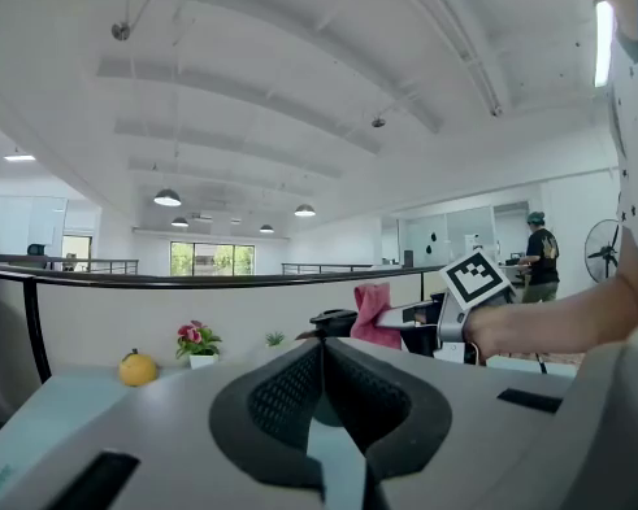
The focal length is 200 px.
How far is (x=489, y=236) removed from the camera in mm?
3812

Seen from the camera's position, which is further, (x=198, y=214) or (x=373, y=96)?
(x=198, y=214)

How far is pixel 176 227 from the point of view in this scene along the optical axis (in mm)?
5278

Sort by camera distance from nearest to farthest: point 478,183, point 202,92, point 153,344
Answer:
point 153,344, point 202,92, point 478,183

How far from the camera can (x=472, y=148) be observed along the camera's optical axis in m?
2.619

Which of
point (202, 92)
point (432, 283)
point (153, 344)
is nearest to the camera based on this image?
point (153, 344)

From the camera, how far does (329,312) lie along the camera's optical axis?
39.2 centimetres

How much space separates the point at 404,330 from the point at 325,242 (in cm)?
570.5

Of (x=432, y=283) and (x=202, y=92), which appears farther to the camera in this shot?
(x=202, y=92)

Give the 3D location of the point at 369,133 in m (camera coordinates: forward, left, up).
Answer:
(3.574, -1.061, 2.531)

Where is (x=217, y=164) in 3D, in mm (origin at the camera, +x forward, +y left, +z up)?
(4204, 2497, 2212)

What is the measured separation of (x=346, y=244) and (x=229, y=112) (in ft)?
13.561

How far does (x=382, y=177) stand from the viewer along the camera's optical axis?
4.213 metres

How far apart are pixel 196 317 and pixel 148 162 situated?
513.2cm

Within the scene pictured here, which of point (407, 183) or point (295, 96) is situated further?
point (407, 183)

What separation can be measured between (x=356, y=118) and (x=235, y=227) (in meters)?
4.597

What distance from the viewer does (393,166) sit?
3.980 m

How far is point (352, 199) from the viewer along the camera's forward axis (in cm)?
493.5

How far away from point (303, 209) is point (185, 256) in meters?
3.855

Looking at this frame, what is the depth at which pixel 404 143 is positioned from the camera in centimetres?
370.1

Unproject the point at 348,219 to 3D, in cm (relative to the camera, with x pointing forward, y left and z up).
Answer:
(529.2, -82.4, 96.4)

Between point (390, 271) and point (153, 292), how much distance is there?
1.081 metres

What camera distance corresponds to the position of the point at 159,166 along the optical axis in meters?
3.527
